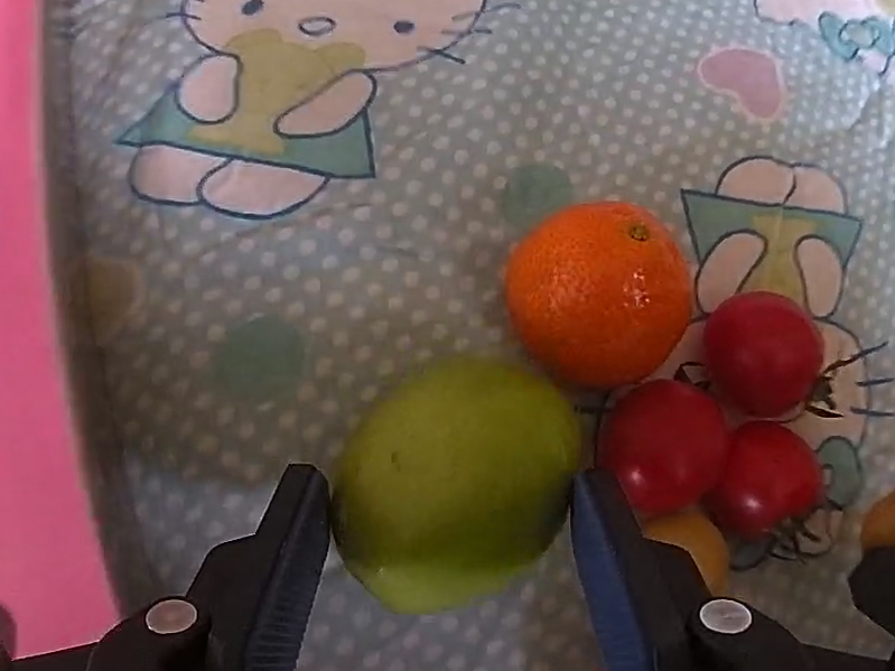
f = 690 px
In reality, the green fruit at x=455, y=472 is 5.1 centimetres wide.
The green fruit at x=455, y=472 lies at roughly 11.6 centimetres from the camera.
